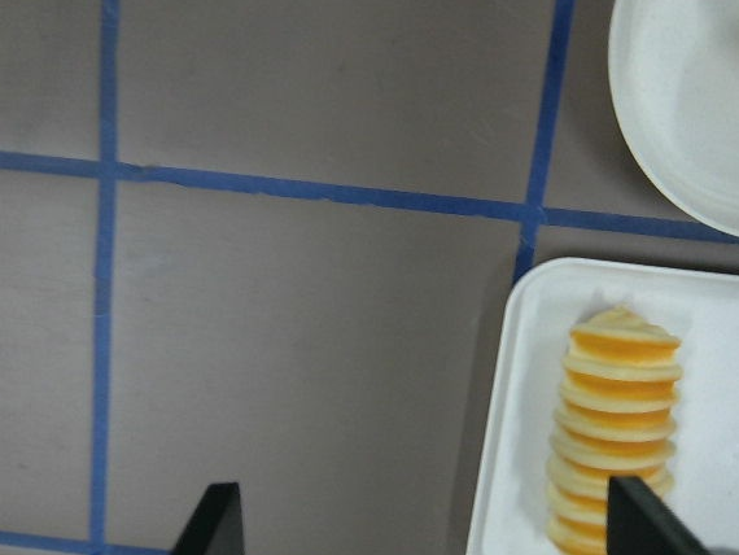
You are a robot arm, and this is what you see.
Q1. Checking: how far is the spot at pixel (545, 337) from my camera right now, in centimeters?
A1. 34.6 centimeters, roughly.

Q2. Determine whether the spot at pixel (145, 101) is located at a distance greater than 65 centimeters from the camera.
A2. no

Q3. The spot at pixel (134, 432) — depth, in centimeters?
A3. I'd estimate 36.7 centimeters.

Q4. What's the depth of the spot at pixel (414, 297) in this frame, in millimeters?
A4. Looks like 346 millimeters.

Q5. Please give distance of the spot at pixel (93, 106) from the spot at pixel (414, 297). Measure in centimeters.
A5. That's roughly 20.5 centimeters.

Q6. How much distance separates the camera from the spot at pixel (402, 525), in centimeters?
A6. That's 37.4 centimeters.

